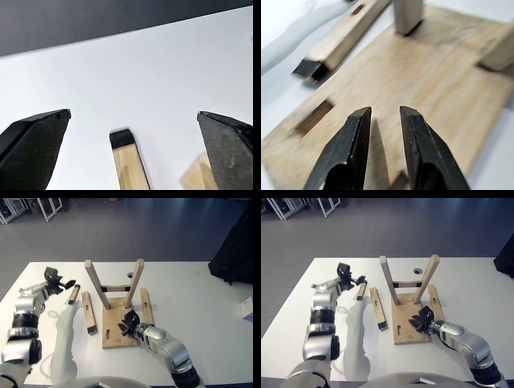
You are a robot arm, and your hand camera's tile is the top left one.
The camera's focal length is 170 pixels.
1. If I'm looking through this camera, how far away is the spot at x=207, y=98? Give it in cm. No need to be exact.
~23 centimetres
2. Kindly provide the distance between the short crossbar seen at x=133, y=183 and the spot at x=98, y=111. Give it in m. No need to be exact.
~0.11 metres
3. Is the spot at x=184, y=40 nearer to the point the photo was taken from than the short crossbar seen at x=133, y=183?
No
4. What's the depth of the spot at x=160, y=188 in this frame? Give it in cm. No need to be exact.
~15 centimetres
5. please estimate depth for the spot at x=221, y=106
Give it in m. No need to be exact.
~0.22 metres
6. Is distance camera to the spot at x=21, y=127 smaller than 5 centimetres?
No
